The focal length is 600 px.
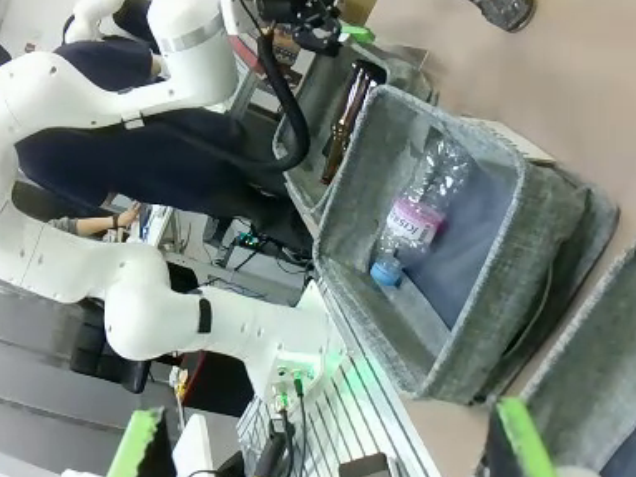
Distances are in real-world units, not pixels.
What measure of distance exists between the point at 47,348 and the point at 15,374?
36.3cm

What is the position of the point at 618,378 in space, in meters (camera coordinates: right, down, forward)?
(0.213, 0.098, 0.383)

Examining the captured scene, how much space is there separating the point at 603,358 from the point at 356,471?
51.2 cm

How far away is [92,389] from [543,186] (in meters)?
4.256

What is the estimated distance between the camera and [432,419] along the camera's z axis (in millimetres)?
572

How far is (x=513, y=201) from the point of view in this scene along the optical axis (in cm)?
41.1

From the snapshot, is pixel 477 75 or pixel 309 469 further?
pixel 309 469

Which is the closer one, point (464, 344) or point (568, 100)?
point (464, 344)

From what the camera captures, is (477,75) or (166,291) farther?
(166,291)

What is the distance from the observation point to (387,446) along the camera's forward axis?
82.8 centimetres

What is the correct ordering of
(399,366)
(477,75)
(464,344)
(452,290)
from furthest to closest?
1. (477,75)
2. (452,290)
3. (399,366)
4. (464,344)

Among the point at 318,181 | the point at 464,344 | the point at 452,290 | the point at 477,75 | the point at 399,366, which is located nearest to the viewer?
the point at 464,344

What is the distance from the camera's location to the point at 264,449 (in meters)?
1.059

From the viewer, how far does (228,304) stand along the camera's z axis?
3.386 feet

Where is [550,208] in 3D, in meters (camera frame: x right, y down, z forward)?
(0.173, -0.022, 0.426)

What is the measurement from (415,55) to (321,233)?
314 millimetres

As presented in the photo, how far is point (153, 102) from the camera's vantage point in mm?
866

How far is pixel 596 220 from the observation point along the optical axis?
459 mm

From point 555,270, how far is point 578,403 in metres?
0.123

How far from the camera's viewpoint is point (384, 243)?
70.7 centimetres

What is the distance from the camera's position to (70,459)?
11.895ft

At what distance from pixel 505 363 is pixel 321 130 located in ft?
1.966

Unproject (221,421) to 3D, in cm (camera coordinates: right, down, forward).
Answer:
(-22.8, 43.2, 137.1)
